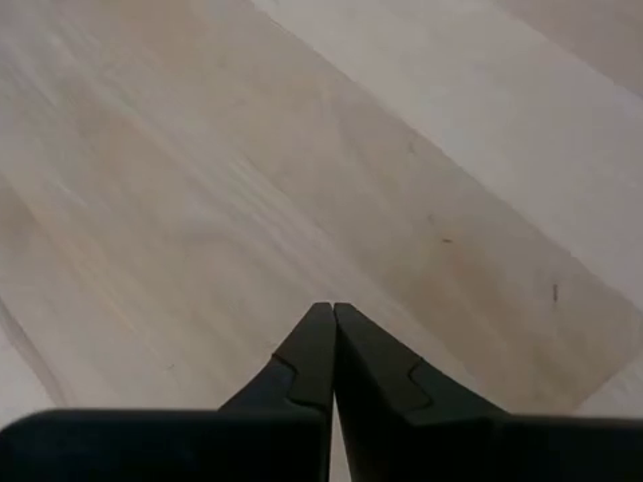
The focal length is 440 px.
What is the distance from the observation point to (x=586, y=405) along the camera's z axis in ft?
0.45

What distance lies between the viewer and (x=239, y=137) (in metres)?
0.17

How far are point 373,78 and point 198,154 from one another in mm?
76

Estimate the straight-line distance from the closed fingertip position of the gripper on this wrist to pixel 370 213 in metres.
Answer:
0.06

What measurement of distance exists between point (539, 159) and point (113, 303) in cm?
17.7

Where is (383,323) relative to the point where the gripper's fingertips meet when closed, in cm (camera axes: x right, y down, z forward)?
(1.8, 1.0, 4.4)

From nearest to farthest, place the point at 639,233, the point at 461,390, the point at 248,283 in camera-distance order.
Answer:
the point at 461,390
the point at 639,233
the point at 248,283

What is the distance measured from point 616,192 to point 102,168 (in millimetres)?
198

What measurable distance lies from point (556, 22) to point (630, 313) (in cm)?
9.3

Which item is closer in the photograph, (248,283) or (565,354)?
(565,354)

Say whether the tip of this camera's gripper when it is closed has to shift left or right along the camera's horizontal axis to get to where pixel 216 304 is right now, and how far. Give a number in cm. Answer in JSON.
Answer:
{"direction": "left", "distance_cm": 4.6}

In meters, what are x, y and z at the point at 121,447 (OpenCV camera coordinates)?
(-0.016, 0.017, 0.033)

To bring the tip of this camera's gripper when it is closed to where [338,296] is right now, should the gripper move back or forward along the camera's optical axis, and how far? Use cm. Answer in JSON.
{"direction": "forward", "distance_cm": 4.9}

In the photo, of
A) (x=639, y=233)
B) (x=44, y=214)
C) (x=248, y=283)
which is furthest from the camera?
(x=44, y=214)

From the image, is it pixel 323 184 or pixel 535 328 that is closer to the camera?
pixel 535 328

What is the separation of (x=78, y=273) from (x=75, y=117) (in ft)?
0.24

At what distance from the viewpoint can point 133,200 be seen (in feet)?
0.61

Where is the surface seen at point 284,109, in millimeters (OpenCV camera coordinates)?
(-15, -51, 166)

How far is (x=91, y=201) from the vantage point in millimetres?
192

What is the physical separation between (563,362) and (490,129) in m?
0.08

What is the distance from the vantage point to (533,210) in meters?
0.14

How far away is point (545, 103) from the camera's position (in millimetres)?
141

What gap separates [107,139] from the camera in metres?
0.19

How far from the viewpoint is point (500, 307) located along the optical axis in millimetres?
143

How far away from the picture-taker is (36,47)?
0.20 meters

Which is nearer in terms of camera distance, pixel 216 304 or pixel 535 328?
pixel 535 328

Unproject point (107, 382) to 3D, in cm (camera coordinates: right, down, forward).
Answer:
(-9.7, 6.4, 18.7)
